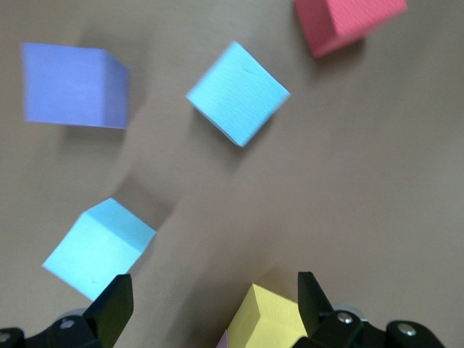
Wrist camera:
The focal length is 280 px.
Prompt: After turning the image a quarter turn clockwise, would the light blue foam cube at (76, 86) sit above or below the red block at (334, 25)?
Response: above

Prompt: With only rightward moves allowed in the camera's view, which of the light blue foam cube at (76, 86) or the light blue block at (237, 94) should be moved to close the gap between them?
Response: the light blue foam cube

Prompt: Would a small move of the gripper to the camera's right take it farther from the yellow block at (266, 322)?
Response: no

Prompt: After rotating the image 180 degrees, would the light blue foam cube at (76, 86) be shown higher than the red block at (334, 25)?
Response: yes

